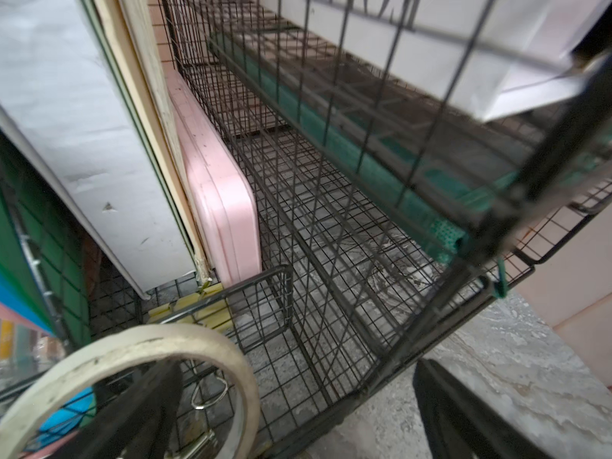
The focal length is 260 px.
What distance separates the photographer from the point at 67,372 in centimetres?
8.2

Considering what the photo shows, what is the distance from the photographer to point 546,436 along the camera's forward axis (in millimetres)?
161

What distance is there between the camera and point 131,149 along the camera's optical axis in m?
0.118

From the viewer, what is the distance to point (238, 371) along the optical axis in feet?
0.360

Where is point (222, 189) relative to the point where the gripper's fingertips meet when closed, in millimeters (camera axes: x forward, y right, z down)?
(42, -44, -70)

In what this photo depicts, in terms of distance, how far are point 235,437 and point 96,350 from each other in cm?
6.9

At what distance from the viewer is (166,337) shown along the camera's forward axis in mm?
96

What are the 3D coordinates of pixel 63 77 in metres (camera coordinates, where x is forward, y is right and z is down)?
(0.092, -0.090, -0.053)

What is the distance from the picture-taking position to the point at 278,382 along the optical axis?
16.4 cm

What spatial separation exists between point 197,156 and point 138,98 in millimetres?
49

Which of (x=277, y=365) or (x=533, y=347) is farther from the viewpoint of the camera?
(x=533, y=347)

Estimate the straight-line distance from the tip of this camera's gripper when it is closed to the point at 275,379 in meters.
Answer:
0.081

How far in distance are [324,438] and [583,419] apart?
0.549ft

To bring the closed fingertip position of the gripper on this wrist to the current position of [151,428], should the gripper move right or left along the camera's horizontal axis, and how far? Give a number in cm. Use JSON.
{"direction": "left", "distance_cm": 4.8}

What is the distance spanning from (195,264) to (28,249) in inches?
4.03

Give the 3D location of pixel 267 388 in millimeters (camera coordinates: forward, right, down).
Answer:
(161, -24, 92)

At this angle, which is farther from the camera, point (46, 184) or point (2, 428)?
point (46, 184)

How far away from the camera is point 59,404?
3.19 inches

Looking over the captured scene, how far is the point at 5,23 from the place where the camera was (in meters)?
0.078

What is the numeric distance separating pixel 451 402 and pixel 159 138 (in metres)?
0.150

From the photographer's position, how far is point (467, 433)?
69 mm

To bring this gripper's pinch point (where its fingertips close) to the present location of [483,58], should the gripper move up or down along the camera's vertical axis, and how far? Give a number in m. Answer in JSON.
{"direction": "up", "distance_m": 0.087}

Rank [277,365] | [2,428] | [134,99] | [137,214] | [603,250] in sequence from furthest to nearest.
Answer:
[603,250], [277,365], [137,214], [134,99], [2,428]

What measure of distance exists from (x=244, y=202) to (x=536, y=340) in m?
0.238

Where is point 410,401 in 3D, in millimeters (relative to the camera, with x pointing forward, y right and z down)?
(166, 66, 101)

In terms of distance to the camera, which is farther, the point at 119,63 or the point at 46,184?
the point at 46,184

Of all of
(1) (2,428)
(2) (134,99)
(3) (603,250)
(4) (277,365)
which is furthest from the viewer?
(3) (603,250)
